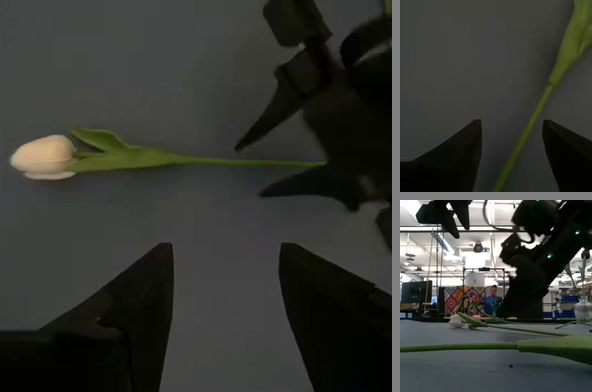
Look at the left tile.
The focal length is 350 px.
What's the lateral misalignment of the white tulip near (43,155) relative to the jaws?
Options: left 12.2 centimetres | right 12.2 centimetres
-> left 12.2 centimetres
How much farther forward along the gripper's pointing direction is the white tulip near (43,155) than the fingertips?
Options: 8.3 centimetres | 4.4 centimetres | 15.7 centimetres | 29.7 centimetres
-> 15.7 centimetres
